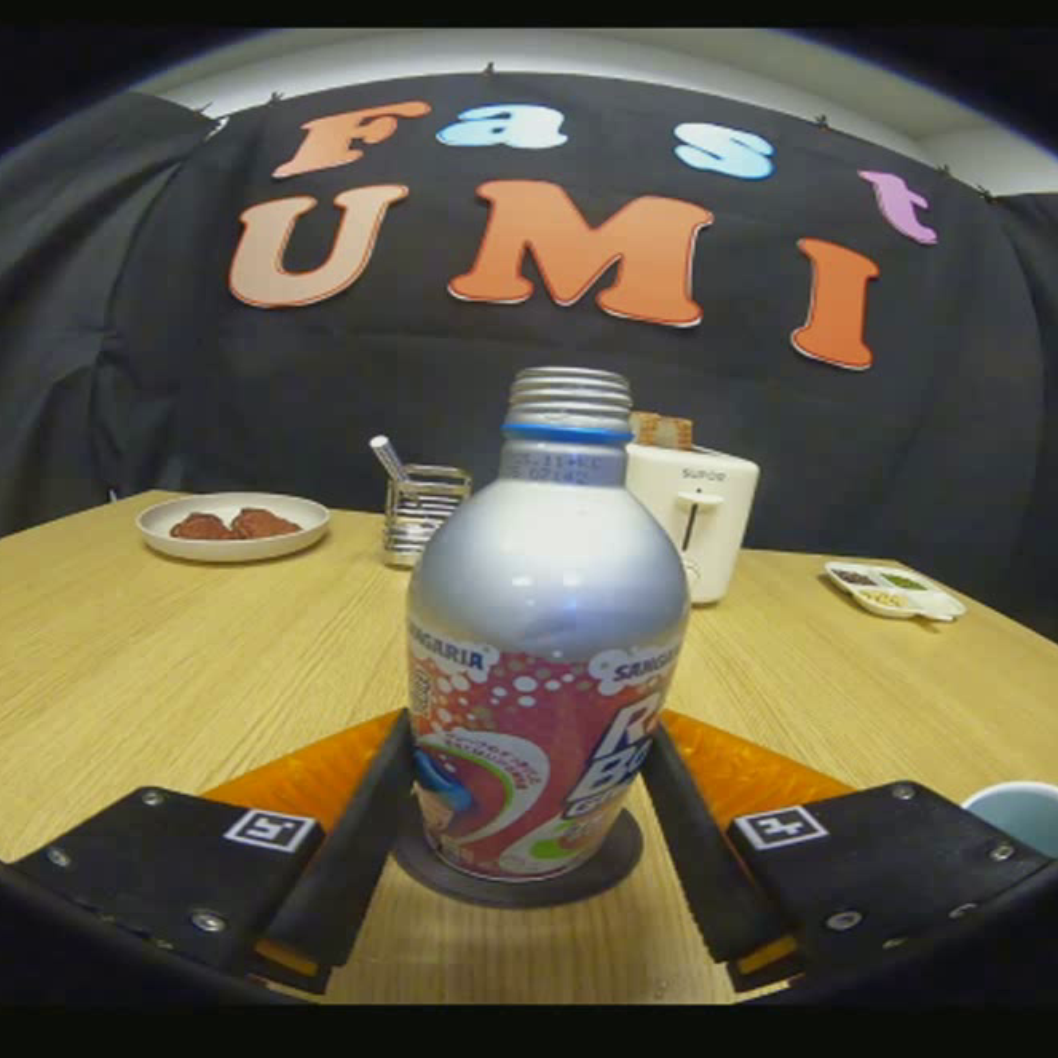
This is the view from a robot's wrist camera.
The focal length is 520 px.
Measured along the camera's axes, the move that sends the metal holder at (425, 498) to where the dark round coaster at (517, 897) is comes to 79 mm to the right, 171 mm down and 332 mm back.
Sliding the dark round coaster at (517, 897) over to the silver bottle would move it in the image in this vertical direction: up.
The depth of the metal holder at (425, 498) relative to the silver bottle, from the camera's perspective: farther.
